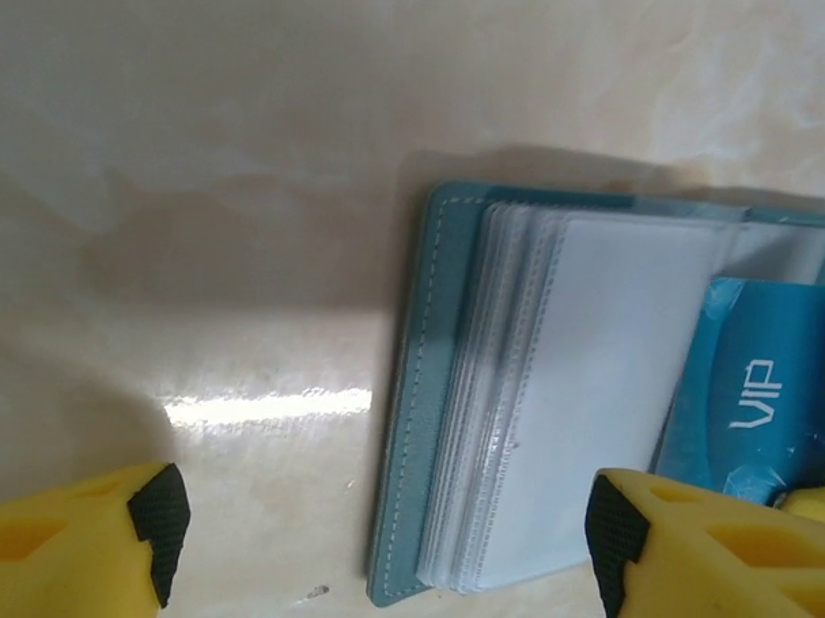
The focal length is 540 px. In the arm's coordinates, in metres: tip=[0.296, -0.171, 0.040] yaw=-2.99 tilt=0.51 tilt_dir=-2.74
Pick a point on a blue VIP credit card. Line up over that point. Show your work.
Blue VIP credit card: at (745, 431)
Going straight down, the gripper lands at: (330, 424)
Error right in the image ≈ 0.113 m
Error up in the image ≈ -0.020 m
Image right, in the arm's axes = (cos(yaw), sin(yaw)) = (cos(-2.99), sin(-2.99)) = (-0.989, -0.151)
Image up, in the arm's axes = (-sin(yaw), cos(yaw)) = (0.151, -0.989)
Move = error right * image right + error up * image up = 0.113 * (-0.989, -0.151) + (-0.020) * (0.151, -0.989) = (-0.115, 0.003) m
Goal = tip + move = (0.296, -0.171) + (-0.115, 0.003) = (0.181, -0.168) m
Length of the move = sqrt((-0.115)^2 + 0.003^2) = 0.115 m
Already lined up (within 0.02 m)? 0.115 >= 0.02, so no
